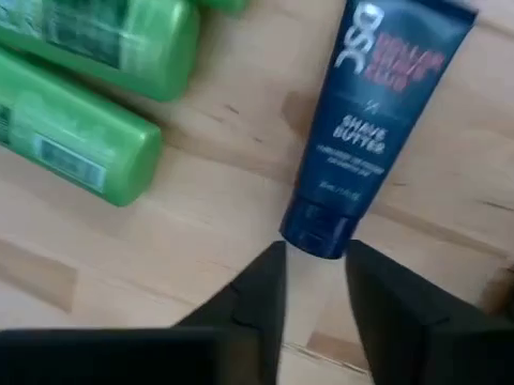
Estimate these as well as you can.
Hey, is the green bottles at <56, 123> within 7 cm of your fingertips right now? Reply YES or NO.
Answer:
NO
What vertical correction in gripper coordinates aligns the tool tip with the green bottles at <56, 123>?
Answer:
1.4 in up
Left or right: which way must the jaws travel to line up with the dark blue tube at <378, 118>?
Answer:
Right
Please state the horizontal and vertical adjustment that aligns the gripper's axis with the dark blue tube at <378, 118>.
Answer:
0.8 in to the right, 1.5 in up
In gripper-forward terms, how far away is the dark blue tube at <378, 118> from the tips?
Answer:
Around 1.0 in
